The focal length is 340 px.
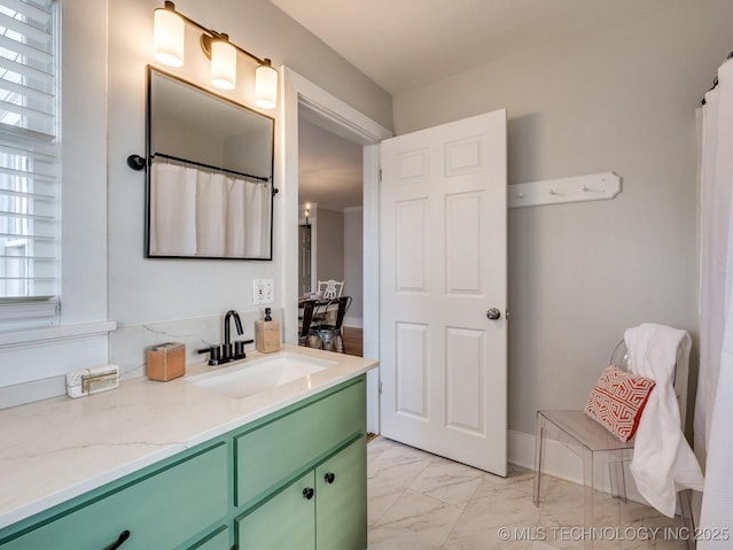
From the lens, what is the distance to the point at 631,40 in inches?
67.5

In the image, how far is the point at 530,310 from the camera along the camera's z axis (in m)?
2.02

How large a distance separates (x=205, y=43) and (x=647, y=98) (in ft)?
6.70

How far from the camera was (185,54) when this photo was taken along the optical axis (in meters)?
1.25

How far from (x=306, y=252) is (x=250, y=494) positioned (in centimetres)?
629

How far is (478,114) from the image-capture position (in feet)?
7.12

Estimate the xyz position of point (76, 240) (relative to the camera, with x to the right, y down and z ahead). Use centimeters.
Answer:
(-84, -10, 98)

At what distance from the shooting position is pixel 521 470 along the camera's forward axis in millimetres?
1999

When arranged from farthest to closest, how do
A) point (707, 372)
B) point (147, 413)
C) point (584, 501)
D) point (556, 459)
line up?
point (556, 459) → point (584, 501) → point (707, 372) → point (147, 413)

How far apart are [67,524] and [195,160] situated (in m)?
1.11

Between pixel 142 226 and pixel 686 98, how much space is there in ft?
7.86

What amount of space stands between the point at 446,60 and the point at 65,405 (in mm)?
2397

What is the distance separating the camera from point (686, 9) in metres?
1.58

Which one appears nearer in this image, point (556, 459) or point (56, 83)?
point (56, 83)

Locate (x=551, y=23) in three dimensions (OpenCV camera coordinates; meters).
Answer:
(0.97, -1.31, 1.78)

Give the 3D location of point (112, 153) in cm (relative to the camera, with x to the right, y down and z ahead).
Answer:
(-79, -38, 106)

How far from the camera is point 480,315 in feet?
6.45

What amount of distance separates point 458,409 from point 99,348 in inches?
71.2

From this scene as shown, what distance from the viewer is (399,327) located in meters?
2.29

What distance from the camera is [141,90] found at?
1.13 metres

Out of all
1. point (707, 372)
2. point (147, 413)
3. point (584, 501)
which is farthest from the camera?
point (584, 501)

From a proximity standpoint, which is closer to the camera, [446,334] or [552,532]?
[552,532]

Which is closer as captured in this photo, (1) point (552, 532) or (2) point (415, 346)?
(1) point (552, 532)
